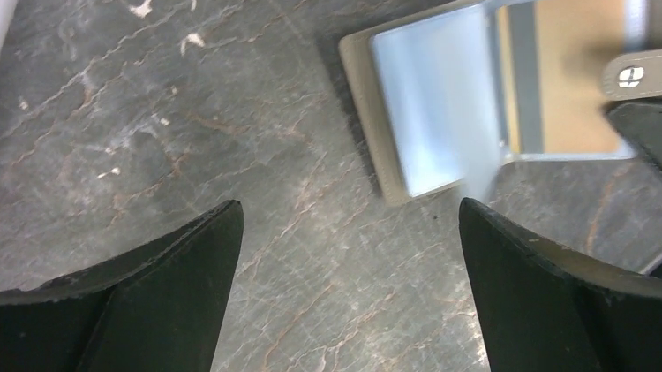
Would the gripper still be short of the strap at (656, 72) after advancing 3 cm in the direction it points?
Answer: yep
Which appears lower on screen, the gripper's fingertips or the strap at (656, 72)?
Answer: the gripper's fingertips
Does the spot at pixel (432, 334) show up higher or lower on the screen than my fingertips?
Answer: lower
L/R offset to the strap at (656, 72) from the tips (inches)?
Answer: right by 5.3 in
